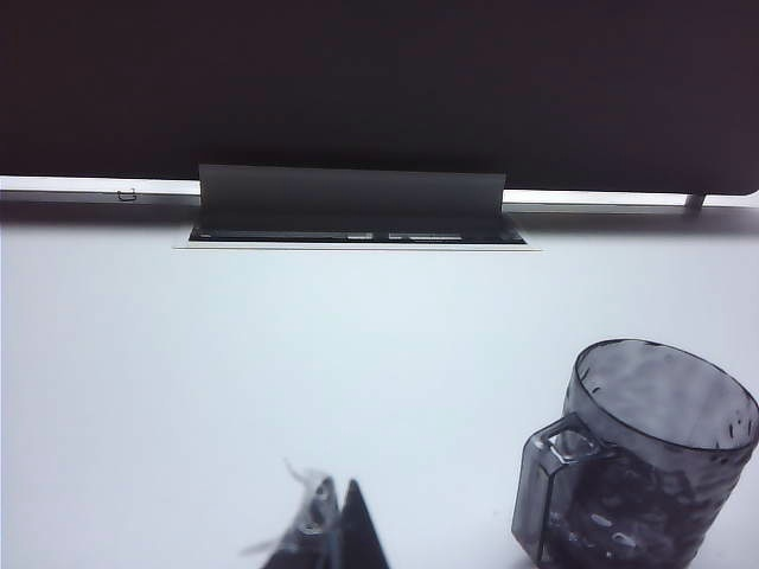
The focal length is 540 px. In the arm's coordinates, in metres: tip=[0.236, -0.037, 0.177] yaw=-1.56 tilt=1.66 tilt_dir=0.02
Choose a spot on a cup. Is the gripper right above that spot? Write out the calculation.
Cup: at (640, 458)
Going straight down, the gripper lands: below the image
Offset right in the image ≈ 0.108 m
Offset up in the image ≈ 0.097 m
Image right, in the arm's axes = (cos(yaw), sin(yaw)) = (cos(-1.56), sin(-1.56)) = (0.011, -1.000)
Image up, in the arm's axes = (-sin(yaw), cos(yaw)) = (1.000, 0.011)
Move = offset right * image right + offset up * image up = 0.108 * (0.011, -1.000) + 0.097 * (1.000, 0.011) = (0.098, -0.107) m
Target = tip + move = (0.236, -0.037) + (0.098, -0.107) = (0.334, -0.144) m
Distance to move = sqrt(0.098^2 + (-0.107)^2) = 0.145 m
Lined up (within 0.02 m)? 0.145 >= 0.02, so no
